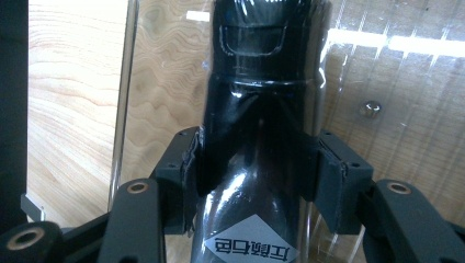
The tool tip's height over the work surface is 0.030 meters.
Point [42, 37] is 0.000 meters above the work surface.
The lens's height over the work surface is 0.131 meters.
